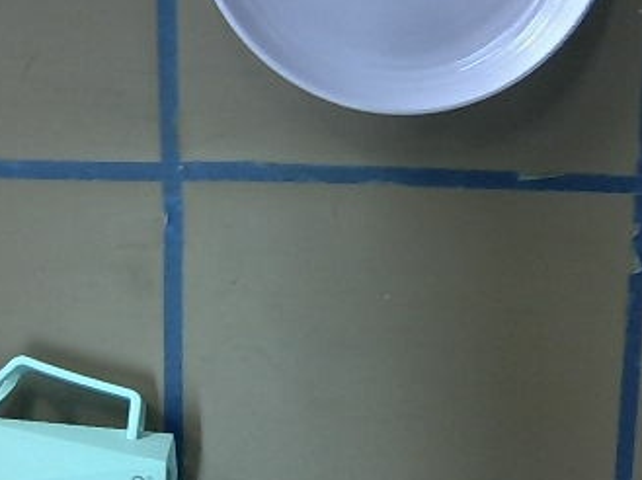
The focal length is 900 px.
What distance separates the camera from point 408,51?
1.479 ft

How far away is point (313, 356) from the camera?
47.7 cm

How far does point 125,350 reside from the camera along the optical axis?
18.80 inches

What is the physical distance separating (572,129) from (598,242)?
6.0 cm

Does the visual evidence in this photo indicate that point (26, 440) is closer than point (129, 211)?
Yes

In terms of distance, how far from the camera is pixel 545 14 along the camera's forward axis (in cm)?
43.9

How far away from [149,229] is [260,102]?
0.285 ft

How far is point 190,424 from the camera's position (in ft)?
1.581

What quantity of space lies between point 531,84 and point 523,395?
0.531 ft

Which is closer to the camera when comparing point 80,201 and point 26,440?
point 26,440

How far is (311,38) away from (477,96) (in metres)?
0.086

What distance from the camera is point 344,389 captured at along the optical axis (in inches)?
18.84

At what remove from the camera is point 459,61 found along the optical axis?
0.447 m

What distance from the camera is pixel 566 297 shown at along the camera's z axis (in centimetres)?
47.0

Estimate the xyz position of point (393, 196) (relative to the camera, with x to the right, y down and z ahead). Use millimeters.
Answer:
(37, -22, 466)

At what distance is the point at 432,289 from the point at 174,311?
0.135 metres

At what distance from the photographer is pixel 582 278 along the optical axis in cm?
46.9

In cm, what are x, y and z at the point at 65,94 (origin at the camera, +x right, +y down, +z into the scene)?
(-12.9, -7.3, 46.2)

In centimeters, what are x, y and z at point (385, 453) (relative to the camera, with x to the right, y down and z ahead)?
(3.5, 11.5, 48.2)

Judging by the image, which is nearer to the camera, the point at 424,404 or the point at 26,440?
the point at 26,440

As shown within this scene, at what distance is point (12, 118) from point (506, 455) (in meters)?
0.312
